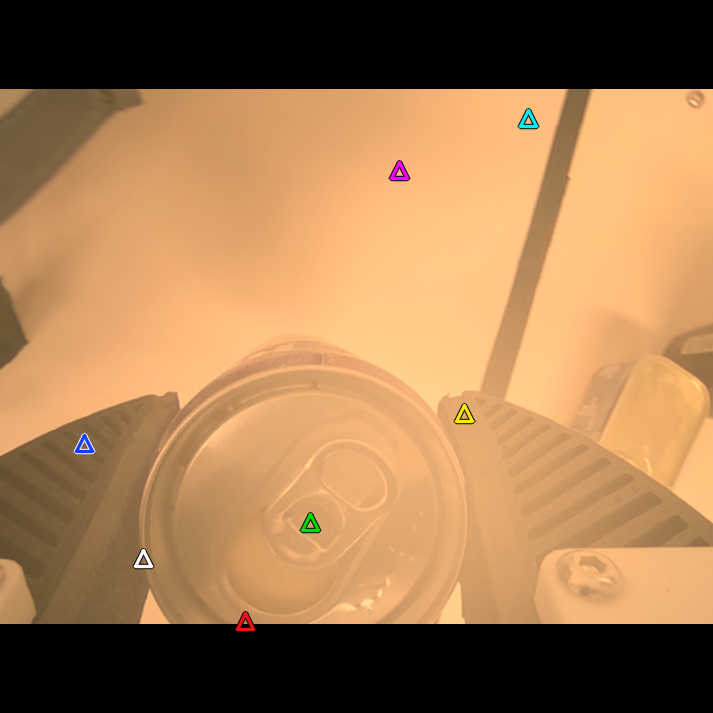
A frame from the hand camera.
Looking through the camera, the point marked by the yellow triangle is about 11.0 cm away.
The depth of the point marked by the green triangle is 9.2 cm.
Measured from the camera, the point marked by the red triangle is 9.3 cm away.
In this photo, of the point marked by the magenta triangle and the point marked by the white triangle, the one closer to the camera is the point marked by the white triangle.
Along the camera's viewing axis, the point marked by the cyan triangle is 38.6 cm out.
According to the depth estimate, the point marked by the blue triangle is 9.5 cm from the camera.
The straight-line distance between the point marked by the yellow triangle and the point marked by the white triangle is 6.4 cm.
